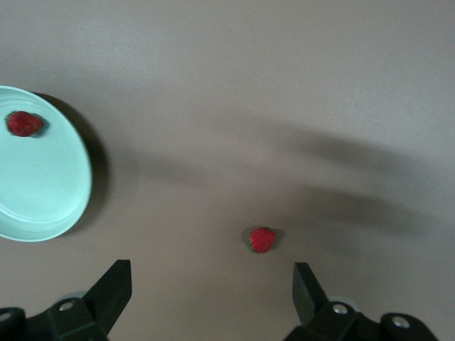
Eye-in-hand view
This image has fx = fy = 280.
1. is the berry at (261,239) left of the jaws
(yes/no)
no
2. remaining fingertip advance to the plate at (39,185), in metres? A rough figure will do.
0.20 m
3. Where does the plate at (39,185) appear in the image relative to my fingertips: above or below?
above
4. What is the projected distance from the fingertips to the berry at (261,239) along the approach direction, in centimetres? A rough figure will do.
17 cm
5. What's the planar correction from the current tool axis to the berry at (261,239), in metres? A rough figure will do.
right by 0.05 m, down by 0.04 m
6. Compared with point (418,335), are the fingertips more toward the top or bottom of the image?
top
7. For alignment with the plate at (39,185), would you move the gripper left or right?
left
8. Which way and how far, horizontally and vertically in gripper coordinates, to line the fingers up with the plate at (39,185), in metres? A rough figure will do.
left by 0.24 m, up by 0.03 m
